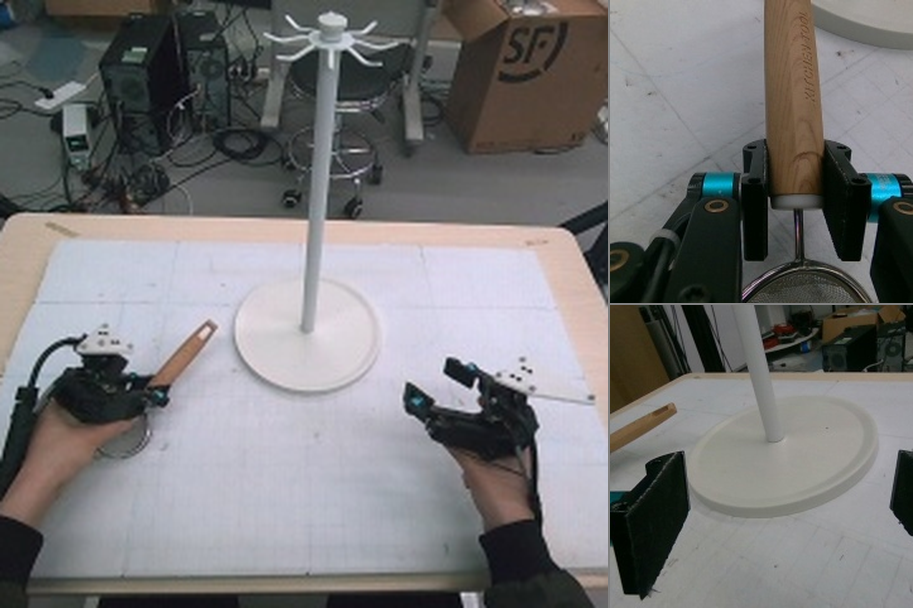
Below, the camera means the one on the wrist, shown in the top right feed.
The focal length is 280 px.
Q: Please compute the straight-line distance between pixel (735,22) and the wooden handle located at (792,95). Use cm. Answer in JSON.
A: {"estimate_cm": 11.5}
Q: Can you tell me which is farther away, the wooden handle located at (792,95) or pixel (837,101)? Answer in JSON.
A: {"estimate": "pixel (837,101)"}
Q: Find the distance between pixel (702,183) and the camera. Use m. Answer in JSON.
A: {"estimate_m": 0.079}
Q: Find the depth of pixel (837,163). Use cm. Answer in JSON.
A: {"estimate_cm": 7.8}
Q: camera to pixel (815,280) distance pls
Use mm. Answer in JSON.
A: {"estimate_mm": 83}
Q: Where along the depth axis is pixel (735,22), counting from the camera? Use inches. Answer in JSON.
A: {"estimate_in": 6.9}
